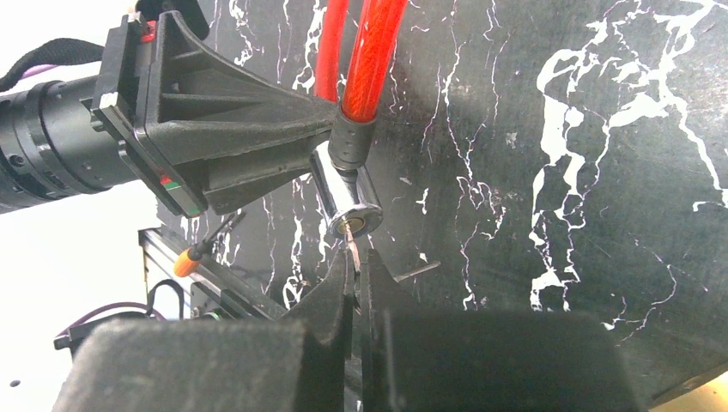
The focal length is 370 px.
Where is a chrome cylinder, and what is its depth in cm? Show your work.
Position in the image: (347, 195)
Edge pixels: (319, 195), (370, 181)
Size in pixels = √((370 - 319)² + (195 - 181)²) = 53 px
Actual size ≈ 2.3 cm
Distance from the camera = focal length × actual size / size in pixels = 370 × 2.3 / 53 = 16.1 cm
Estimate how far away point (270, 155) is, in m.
0.190
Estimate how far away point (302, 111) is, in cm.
17.6
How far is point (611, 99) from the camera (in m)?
0.157
